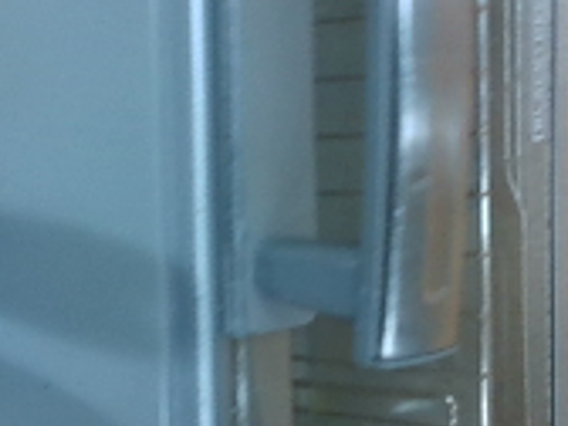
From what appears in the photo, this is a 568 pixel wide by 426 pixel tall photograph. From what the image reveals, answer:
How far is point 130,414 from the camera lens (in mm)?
229

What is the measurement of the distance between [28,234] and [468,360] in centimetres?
14.2

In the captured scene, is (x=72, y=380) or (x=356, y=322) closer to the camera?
(x=356, y=322)

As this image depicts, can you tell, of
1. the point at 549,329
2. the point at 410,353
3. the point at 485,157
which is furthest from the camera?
the point at 549,329

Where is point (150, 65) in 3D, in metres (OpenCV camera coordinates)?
(-0.028, -0.031, 0.218)

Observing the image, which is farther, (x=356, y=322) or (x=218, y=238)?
(x=218, y=238)

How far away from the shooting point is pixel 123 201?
0.736 ft

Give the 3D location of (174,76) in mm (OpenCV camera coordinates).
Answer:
(-23, -29, 216)

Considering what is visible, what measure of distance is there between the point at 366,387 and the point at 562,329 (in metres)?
0.072

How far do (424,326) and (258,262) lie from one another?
0.140ft

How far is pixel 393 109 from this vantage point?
0.599 ft

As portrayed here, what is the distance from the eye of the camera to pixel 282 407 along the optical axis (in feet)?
0.765

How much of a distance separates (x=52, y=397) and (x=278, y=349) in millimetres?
54

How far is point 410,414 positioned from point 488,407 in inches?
1.03

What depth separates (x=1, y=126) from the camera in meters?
0.238

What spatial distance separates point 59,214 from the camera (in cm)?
23.3

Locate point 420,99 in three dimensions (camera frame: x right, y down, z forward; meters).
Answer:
(0.024, -0.020, 0.183)

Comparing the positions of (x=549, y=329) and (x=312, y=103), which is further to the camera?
(x=549, y=329)

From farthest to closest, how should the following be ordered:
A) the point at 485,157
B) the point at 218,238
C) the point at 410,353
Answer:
the point at 485,157 → the point at 218,238 → the point at 410,353

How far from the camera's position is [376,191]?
0.610ft

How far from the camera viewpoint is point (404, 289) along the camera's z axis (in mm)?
187

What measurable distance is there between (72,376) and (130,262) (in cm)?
3.2

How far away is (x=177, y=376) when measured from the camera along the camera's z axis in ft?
0.733
